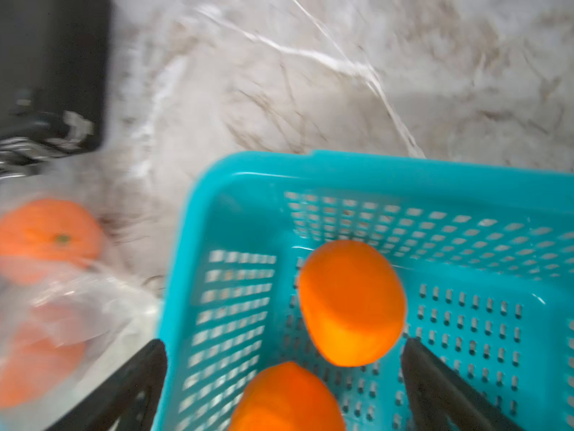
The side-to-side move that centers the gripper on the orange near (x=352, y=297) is 0.038 m to the right.
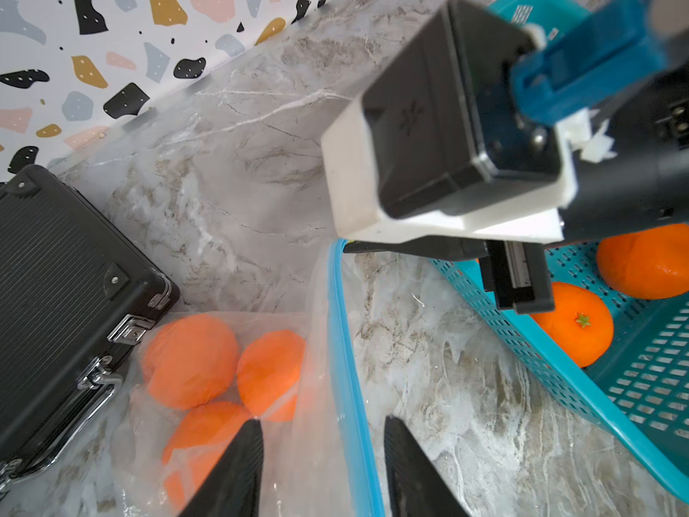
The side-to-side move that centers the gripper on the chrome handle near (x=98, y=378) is 0.204 m to the left.
